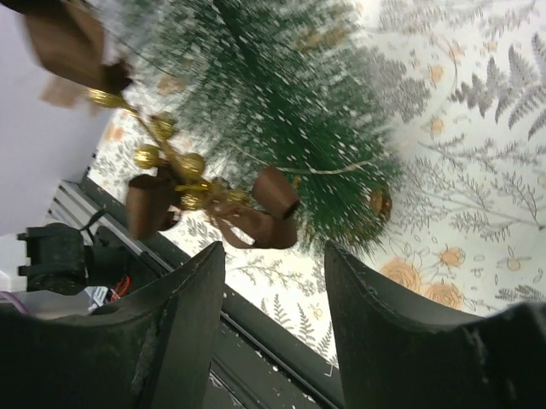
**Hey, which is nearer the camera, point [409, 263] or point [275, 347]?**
Point [409, 263] is closer.

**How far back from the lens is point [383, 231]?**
Roughly 34.5 centimeters.

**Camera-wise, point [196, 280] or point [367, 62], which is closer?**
I'd say point [196, 280].

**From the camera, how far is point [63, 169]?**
Looks like 71.8 centimeters.

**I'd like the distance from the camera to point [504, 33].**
Estimated at 32.2 centimeters.

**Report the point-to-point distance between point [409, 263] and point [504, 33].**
That's roughly 24.3 centimeters.

